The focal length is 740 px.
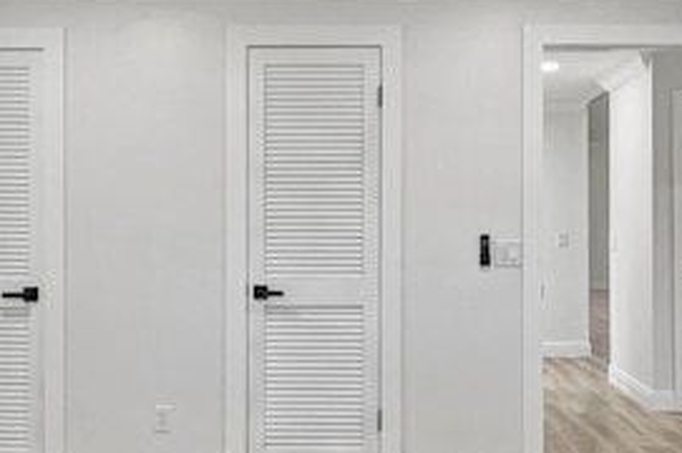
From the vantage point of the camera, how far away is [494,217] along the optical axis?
3437mm

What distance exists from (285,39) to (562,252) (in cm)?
466

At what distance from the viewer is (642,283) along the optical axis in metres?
5.20

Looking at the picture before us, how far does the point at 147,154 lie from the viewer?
11.6 feet

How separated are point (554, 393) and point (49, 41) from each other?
4.22m

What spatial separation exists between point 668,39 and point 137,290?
9.10 feet

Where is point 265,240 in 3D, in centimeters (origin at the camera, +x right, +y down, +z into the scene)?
(-35, 7, 352)

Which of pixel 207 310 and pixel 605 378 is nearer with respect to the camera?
pixel 207 310

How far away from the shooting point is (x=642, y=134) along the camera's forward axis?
5.22 metres

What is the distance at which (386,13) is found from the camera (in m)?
3.49

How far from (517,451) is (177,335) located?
5.55 ft

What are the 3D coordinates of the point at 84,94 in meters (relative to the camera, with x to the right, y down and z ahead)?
(-1.21, -0.62, 3.57)

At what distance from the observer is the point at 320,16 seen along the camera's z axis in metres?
3.51

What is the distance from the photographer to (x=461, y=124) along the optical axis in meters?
3.46

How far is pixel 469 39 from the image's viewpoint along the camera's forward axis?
3461mm

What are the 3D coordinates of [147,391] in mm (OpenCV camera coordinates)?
(-909, 783, 3527)

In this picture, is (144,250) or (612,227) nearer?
(144,250)

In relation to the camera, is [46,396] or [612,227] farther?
[612,227]

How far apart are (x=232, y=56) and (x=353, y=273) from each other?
3.83 ft

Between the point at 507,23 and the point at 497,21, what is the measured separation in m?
0.05

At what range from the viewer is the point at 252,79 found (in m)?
3.52
